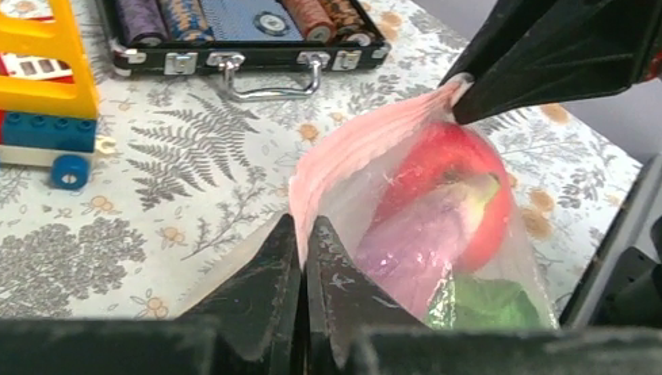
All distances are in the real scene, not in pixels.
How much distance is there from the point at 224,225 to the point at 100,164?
111 millimetres

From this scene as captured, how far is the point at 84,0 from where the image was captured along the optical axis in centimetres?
58.4

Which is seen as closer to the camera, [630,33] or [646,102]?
[630,33]

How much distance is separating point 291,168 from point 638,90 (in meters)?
0.484

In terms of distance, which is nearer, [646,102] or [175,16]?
[175,16]

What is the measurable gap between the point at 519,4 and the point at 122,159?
0.346 metres

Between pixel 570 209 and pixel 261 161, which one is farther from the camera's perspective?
pixel 570 209

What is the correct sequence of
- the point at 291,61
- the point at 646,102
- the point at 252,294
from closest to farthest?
the point at 252,294 < the point at 291,61 < the point at 646,102

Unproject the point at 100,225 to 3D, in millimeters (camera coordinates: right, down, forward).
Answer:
(-171, 28, 428)

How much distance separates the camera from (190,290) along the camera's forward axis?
1.378 feet

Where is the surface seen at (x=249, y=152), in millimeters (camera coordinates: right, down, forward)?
(-74, -32, 525)

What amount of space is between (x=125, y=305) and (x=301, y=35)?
1.149 ft

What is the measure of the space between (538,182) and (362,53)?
23.6cm

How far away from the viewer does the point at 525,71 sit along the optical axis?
9.87 inches

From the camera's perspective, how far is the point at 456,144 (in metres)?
0.256

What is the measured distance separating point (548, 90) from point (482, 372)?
256 millimetres

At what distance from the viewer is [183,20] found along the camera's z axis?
543mm

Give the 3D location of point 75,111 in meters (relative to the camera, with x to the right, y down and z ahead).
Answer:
(-0.188, -0.056, 0.418)

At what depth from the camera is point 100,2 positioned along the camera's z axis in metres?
0.541

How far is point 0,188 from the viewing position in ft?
1.377

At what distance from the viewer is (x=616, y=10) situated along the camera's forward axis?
0.235 m

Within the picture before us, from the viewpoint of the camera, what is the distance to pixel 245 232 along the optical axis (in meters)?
0.468

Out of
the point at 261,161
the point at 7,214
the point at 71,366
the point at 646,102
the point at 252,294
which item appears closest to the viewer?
the point at 71,366
